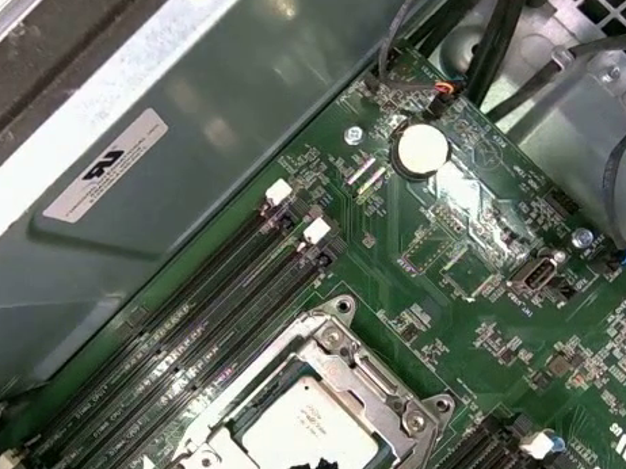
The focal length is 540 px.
The camera is separated from pixel (283, 210) by 21.4 centimeters.
Looking through the camera, pixel (557, 363) is about 21.8 centimeters away.
In camera coordinates, pixel (510, 380) has a depth of 21.9 centimeters.
The camera's distance to pixel (610, 65) is greater than its distance to pixel (271, 126) by 5.1 centimeters.
